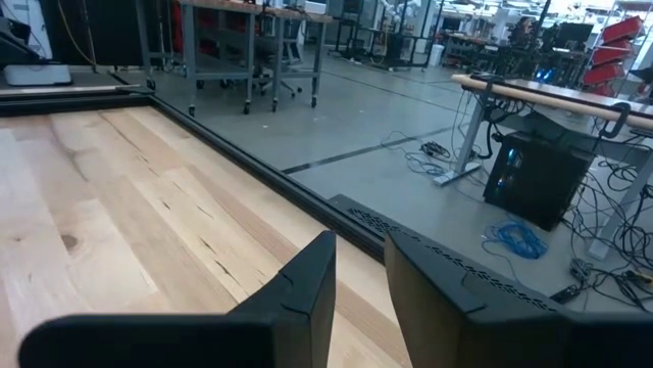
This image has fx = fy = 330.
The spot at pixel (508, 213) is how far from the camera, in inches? Maybe 87.5 in.
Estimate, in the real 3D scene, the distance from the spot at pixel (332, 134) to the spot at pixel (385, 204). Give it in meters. About 1.260 m.
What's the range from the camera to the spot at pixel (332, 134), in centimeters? Its depth is about 315.9 cm.
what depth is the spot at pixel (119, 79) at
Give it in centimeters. 373.7 cm, roughly.
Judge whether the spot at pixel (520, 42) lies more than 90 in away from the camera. yes
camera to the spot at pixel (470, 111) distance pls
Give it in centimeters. The spot at pixel (470, 111) sits about 457.8 cm away.
